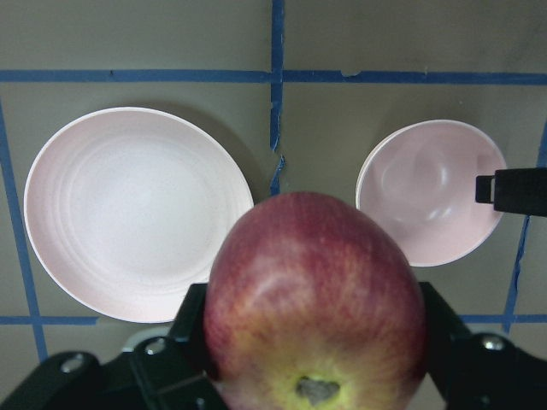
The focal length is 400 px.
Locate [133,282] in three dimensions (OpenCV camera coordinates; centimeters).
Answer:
(-14.0, 7.5, 38.2)

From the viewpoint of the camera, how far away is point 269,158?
35.6cm

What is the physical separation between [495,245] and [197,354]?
35.7 cm

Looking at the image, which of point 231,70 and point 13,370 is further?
point 13,370

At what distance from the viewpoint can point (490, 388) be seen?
0.08 m

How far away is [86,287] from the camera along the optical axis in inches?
14.52

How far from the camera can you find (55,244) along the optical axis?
14.10 inches

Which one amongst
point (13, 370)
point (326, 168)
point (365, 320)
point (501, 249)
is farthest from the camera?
point (13, 370)

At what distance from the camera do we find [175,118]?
1.038 feet

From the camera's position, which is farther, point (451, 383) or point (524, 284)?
point (524, 284)

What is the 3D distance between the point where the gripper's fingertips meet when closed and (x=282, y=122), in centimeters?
21.7

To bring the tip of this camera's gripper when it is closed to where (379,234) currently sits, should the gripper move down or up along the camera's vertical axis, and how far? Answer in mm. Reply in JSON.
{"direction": "up", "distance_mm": 28}

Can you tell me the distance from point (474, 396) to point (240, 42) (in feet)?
1.01

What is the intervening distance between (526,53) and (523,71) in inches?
0.57

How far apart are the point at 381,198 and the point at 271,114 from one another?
12.8 centimetres

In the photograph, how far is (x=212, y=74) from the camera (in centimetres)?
33.4

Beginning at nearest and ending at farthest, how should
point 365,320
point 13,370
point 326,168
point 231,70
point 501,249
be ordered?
point 365,320 < point 231,70 < point 326,168 < point 501,249 < point 13,370

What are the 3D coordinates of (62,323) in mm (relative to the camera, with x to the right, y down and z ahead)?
(-221, 122, 404)

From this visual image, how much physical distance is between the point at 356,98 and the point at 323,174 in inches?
2.82

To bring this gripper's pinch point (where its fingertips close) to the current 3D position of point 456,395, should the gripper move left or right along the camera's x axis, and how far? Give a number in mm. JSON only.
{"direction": "right", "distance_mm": 25}

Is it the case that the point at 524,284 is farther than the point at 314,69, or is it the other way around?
the point at 524,284

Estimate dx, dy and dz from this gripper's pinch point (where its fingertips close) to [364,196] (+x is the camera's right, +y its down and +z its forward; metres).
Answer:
(0.066, -0.045, 0.208)

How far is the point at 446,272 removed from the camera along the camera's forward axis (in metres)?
0.40

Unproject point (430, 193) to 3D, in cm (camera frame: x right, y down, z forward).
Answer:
(13.9, -0.9, 37.1)

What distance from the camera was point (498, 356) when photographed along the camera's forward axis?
0.10 m

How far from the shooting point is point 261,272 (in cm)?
11.2

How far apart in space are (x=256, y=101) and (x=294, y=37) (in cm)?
6.0
